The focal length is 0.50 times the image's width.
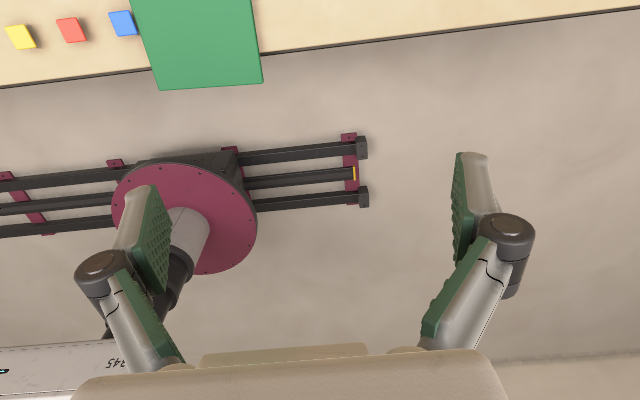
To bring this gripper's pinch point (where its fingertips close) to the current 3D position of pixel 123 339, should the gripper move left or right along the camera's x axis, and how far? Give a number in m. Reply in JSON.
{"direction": "left", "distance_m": 0.048}

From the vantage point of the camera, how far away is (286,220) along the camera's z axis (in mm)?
1419

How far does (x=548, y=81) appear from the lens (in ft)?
3.622

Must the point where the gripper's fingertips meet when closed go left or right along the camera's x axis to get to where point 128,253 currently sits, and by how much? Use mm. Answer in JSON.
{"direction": "left", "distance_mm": 61}

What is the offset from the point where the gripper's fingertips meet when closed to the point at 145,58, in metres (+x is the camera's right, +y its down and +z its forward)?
(-0.185, -0.151, 0.201)

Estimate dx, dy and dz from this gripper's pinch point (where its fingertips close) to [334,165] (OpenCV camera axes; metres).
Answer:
(0.063, -0.129, 1.114)

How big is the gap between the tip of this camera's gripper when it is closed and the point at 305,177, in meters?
1.113

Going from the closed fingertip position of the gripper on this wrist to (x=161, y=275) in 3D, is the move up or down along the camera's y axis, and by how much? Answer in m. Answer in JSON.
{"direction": "down", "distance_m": 0.035}

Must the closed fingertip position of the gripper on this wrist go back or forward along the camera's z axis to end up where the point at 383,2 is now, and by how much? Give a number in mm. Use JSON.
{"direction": "forward", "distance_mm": 175}

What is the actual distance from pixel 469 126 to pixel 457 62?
0.239 metres

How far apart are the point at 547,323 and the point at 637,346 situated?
69.4 cm

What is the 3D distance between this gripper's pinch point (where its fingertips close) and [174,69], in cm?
28.8

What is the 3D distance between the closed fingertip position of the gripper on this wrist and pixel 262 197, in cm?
121.4

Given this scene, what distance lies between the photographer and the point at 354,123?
3.862ft

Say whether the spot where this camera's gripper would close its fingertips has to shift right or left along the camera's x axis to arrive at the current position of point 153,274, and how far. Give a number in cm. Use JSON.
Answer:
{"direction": "left", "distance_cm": 5.5}

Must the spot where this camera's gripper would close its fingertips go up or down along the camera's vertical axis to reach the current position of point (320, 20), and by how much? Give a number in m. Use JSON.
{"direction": "up", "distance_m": 0.183}

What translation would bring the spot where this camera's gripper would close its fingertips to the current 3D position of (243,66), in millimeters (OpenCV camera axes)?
(-77, -141, 200)

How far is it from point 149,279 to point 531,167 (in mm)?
1481

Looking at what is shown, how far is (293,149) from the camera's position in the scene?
1197mm

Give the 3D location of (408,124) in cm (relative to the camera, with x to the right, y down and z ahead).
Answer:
(32.0, -27.3, 118.2)
